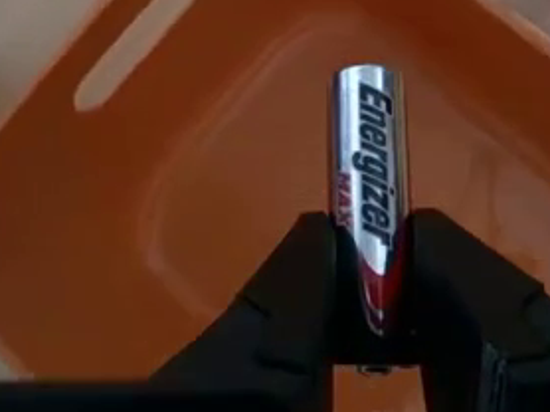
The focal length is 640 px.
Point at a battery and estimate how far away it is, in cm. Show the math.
Position in the image: (365, 175)
Endpoints: (369, 64), (369, 331)
Size in the image = 331 − 64 = 267 px
Physical size ≈ 4.4 cm
Distance from the camera = focal length × physical size ÷ size in the image = 640 × 4.4 ÷ 267 = 10.5 cm
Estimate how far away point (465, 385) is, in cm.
6.8
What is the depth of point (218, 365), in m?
0.06
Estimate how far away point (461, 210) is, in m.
0.21
